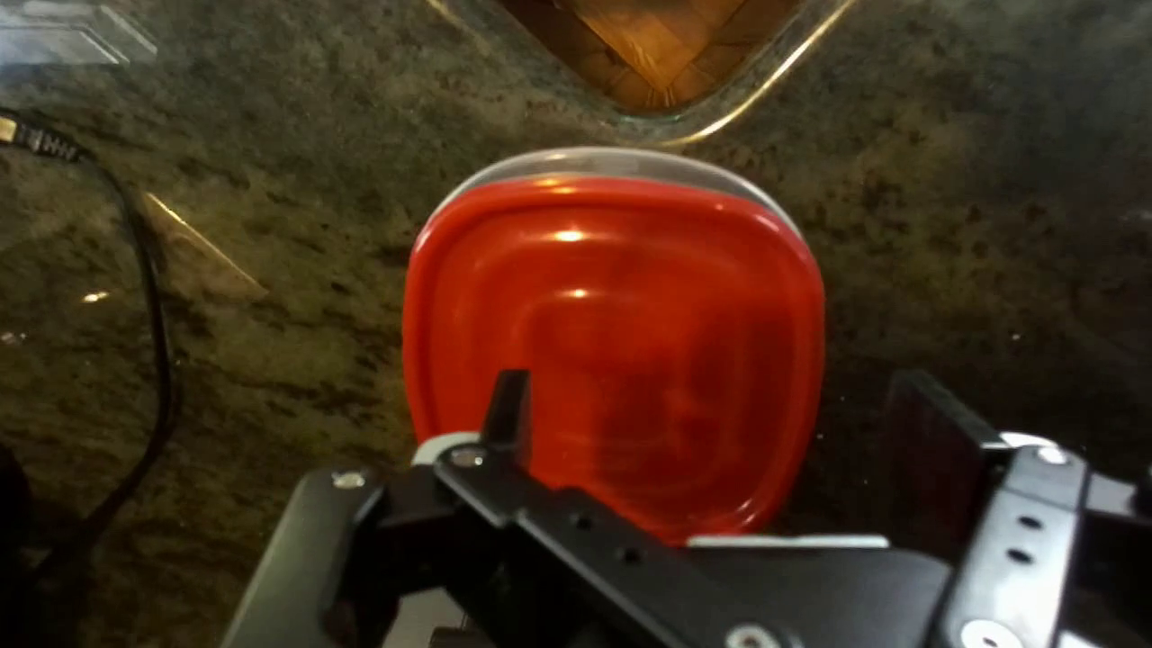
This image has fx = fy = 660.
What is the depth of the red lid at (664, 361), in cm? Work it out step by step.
Physical size ≈ 15.0 cm
Endpoints: (403, 315), (819, 389)
Size in the image = √((819 - 403)² + (389 - 315)²) = 423 px
Depth = focal length · physical size / size in the image = 660 · 15.0 / 423 = 23.4 cm
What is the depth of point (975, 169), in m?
0.290
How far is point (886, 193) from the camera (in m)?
0.299
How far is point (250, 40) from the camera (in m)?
0.303
